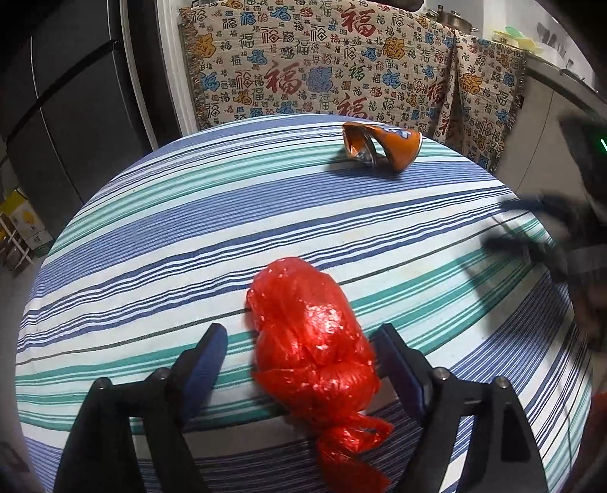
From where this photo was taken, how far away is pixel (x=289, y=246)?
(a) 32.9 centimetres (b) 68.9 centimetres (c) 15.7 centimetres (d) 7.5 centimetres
c
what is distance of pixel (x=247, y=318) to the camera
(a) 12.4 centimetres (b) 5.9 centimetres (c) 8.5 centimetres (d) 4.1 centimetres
a
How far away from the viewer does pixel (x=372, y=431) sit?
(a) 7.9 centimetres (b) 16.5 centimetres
a
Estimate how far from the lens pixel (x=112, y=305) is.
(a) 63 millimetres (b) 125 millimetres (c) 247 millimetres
b
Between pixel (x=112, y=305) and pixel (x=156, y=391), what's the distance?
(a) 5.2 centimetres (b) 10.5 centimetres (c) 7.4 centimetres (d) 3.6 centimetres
b
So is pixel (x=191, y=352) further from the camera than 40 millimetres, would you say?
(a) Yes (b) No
a
